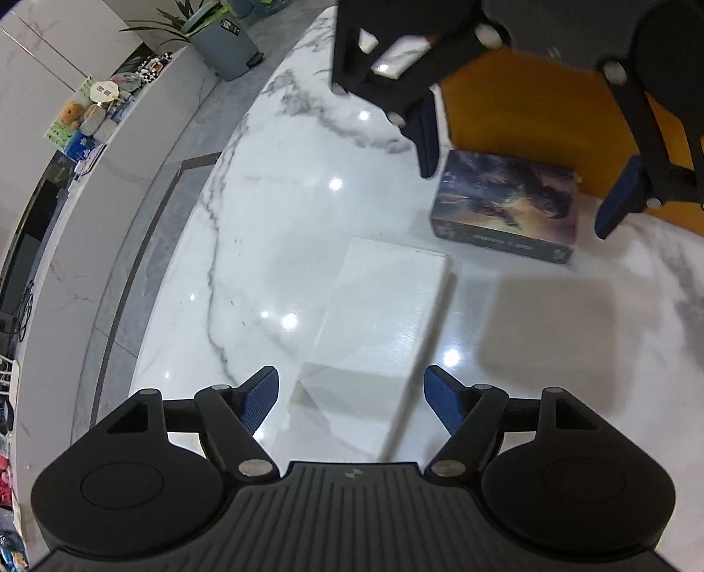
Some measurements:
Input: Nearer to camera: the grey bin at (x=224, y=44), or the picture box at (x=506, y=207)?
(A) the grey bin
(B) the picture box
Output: B
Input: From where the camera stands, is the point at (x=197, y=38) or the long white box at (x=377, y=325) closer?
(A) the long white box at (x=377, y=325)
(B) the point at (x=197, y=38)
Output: A
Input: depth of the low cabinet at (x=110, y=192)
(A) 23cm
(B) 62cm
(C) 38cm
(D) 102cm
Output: D
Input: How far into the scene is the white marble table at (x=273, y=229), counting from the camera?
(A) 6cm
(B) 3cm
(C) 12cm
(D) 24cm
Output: D
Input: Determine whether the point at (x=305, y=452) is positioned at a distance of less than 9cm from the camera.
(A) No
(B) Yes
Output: A
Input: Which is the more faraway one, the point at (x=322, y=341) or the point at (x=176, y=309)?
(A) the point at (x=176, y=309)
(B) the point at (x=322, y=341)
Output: A
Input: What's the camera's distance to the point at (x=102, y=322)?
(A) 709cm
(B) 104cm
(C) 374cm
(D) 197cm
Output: B
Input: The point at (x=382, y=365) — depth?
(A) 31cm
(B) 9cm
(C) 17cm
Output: C
